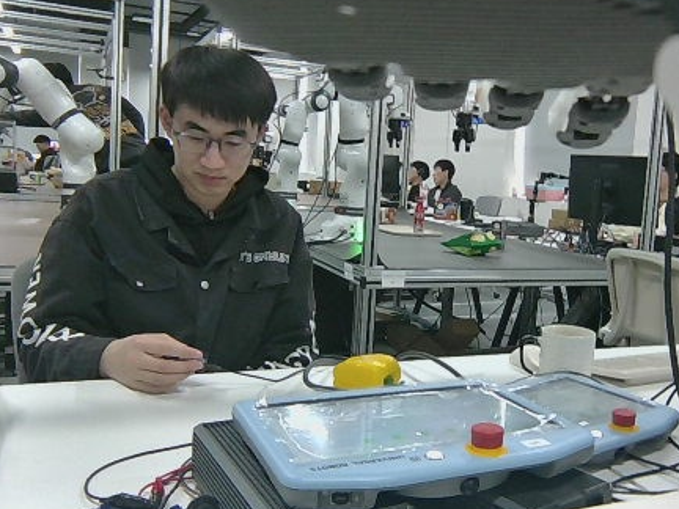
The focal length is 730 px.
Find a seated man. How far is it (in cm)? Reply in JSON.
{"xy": [175, 267], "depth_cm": 132.8}
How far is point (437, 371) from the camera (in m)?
1.21
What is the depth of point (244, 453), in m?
0.68
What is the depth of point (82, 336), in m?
1.13
